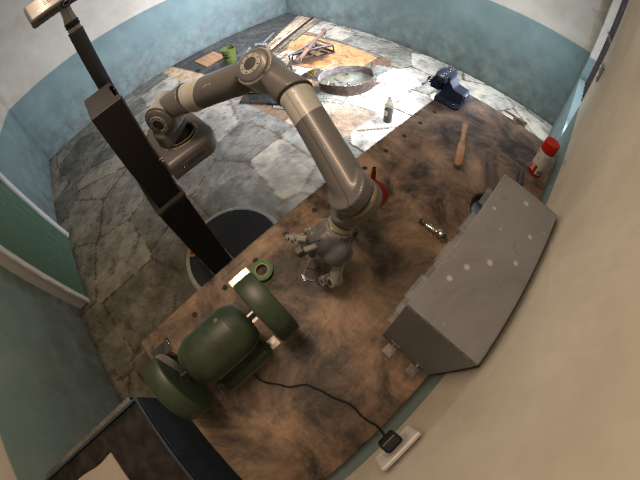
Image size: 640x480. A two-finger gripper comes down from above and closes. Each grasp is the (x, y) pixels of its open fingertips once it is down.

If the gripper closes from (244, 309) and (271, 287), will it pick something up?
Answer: Yes

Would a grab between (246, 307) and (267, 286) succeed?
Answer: Yes

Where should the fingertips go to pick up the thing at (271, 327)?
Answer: [[250, 316], [277, 292]]

